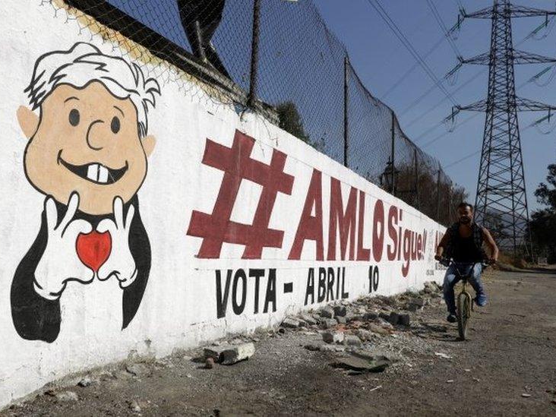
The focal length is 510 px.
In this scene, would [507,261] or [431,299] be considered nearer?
[431,299]

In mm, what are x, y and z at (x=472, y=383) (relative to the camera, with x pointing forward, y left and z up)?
(3810, -1410, -1274)

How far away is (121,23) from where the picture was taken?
342 centimetres

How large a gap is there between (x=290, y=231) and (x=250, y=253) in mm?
997

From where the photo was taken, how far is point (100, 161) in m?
3.14

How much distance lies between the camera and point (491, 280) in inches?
803

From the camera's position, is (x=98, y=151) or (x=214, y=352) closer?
(x=98, y=151)

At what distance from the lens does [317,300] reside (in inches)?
262

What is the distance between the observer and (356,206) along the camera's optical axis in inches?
325

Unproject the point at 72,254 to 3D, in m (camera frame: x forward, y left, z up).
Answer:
(2.95, 1.21, -0.27)

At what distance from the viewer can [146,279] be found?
3.56 m

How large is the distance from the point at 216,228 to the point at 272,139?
1.40m

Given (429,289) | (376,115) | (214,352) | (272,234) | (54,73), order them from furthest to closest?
(429,289) → (376,115) → (272,234) → (214,352) → (54,73)

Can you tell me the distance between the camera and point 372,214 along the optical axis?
9145mm

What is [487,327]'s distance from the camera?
679 cm

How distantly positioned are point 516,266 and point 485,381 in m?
38.4

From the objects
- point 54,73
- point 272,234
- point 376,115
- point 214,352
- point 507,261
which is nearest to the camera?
point 54,73

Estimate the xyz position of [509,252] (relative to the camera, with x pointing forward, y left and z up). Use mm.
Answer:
(46701, -20442, -3904)

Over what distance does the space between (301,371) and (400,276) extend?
8.01 meters

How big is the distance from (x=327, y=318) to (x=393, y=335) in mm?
833

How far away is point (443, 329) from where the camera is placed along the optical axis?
6.43 m

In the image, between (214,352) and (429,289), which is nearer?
(214,352)

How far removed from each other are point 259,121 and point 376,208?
4.74 m
